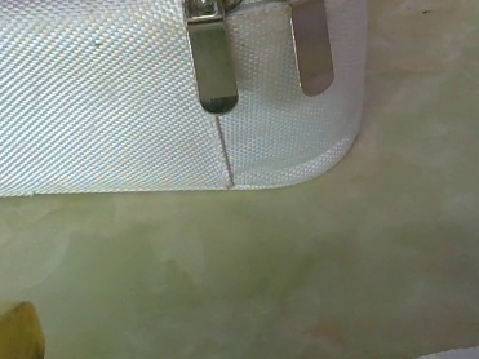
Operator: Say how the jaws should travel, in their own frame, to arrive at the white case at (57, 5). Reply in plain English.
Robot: Should be 57mm left, 46mm up and 55mm forward.
